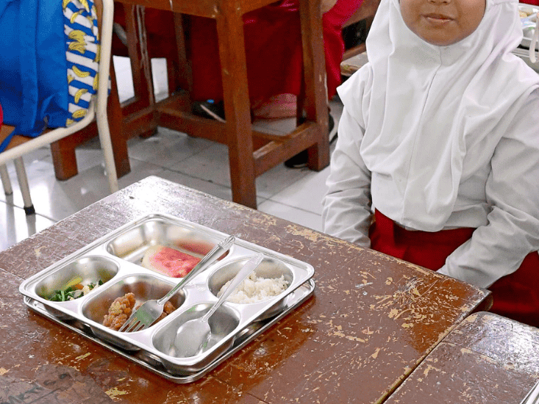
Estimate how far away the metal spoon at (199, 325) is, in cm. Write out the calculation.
Opposite edges: (255, 254), (186, 356)
Actual span parallel to the image plane ≈ 15.5 cm
Apparent span = √((255 − 186)² + (356 − 254)²) = 123 px
Focal length ≈ 890 px
Distance from the camera = focal length × actual span ÷ apparent span = 890 × 15.5 ÷ 123 = 112.2 cm
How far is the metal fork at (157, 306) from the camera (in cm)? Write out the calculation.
Opposite edges: (226, 237), (132, 331)
Actual span parallel to the image plane ≈ 17.2 cm
Apparent span = √((226 − 132)² + (331 − 237)²) = 133 px
Distance from the camera = focal length × actual span ÷ apparent span = 890 × 17.2 ÷ 133 = 115.1 cm
